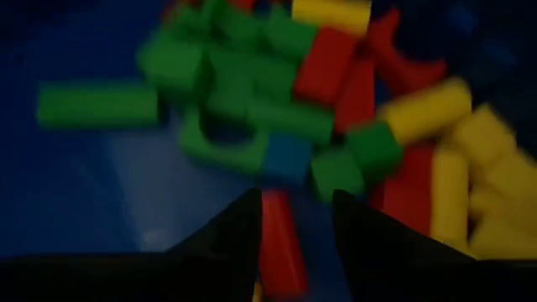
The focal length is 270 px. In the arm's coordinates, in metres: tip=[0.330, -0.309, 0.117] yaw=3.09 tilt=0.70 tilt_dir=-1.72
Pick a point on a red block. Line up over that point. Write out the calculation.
Red block: at (281, 244)
Where the gripper would land: (281, 214)
Offset right in the image ≈ 0.000 m
Offset up in the image ≈ -0.017 m
Image right, in the arm's axes = (cos(yaw), sin(yaw)) = (cos(3.09), sin(3.09)) = (-0.999, 0.052)
Image up, in the arm's axes = (-sin(yaw), cos(yaw)) = (-0.052, -0.999)
Move = offset right · image right + offset up · image up = 0.000 · (-0.999, 0.052) + (-0.017) · (-0.052, -0.999) = (0.001, 0.017) m
New position = tip + move = (0.330, -0.309) + (0.001, 0.017) = (0.331, -0.292) m
Length of the move = √(0.001² + 0.017²) = 0.017 m
Lined up to begin with (within 0.02 m)? 0.017 < 0.02, so yes
